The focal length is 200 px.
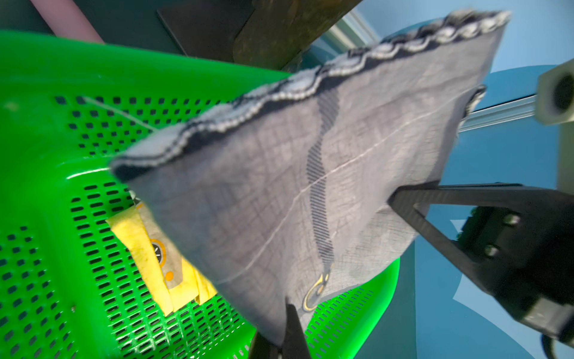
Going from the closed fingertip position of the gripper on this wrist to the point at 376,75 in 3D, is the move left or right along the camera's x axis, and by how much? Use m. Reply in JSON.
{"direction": "right", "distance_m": 0.029}

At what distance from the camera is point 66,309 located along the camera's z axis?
5.62 inches

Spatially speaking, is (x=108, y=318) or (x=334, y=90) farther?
(x=108, y=318)

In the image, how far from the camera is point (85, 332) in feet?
0.493

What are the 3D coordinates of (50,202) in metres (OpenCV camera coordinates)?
(-0.164, 0.012, 0.140)

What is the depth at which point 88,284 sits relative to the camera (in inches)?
6.05

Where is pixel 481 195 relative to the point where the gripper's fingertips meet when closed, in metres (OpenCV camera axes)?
(0.109, -0.045, 0.016)

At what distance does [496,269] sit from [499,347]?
621 millimetres

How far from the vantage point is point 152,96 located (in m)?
0.119

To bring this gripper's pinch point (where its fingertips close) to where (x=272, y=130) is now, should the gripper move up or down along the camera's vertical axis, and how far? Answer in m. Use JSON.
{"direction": "up", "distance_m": 0.064}

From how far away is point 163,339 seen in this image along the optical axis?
0.599 ft

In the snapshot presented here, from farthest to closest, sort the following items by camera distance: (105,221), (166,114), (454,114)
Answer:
(105,221) > (166,114) > (454,114)

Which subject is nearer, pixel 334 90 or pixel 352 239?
pixel 334 90

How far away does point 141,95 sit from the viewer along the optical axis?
0.378ft

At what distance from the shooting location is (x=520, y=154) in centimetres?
51.1

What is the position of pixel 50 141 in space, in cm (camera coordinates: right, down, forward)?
(-14.2, -2.5, 12.1)

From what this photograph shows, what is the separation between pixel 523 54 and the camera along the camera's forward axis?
1.210 ft

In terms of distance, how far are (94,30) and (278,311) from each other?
0.767 feet

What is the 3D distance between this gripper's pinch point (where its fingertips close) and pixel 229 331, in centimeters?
17.3

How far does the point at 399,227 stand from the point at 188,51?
0.246 metres

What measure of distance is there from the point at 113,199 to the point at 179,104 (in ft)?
0.321

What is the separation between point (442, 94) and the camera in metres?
0.090

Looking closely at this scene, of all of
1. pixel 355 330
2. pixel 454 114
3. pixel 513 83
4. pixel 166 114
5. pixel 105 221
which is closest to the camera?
pixel 454 114

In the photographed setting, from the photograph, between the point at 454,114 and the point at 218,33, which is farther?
the point at 218,33

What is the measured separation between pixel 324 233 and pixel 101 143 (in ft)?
0.523

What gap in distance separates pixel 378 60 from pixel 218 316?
0.247 m

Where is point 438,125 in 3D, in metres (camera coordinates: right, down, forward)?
(0.083, -0.030, 0.108)
